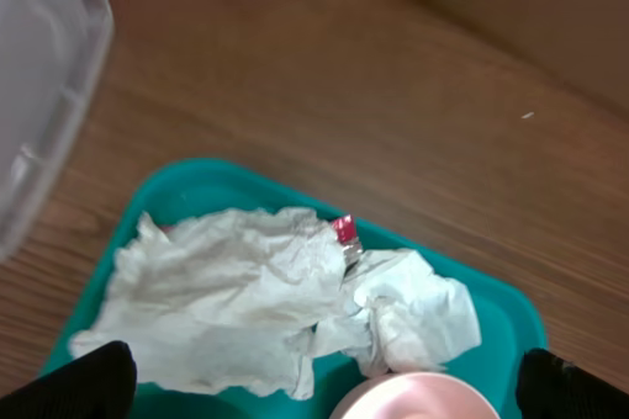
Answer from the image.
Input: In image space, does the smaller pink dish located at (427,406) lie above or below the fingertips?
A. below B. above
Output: A
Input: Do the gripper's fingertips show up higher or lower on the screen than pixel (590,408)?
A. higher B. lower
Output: A
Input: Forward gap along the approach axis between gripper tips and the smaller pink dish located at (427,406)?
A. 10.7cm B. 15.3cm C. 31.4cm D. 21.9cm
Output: A
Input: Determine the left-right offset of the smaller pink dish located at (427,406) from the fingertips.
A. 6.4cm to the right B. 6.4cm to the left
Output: A
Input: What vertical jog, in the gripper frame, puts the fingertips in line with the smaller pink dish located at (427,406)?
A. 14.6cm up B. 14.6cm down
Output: B
